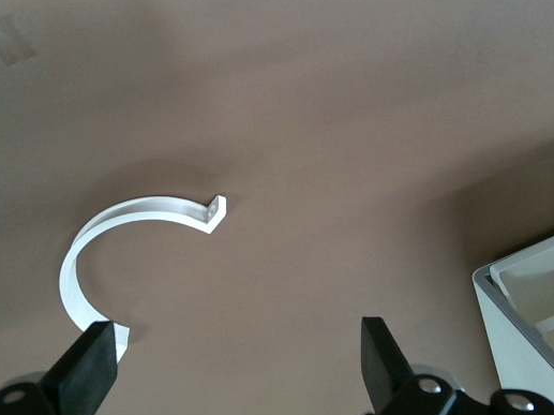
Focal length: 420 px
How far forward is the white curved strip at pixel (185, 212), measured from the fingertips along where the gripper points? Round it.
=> 19 cm
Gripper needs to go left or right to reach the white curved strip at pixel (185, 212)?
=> left
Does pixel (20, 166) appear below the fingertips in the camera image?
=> no
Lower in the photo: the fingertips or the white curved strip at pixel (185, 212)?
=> the fingertips
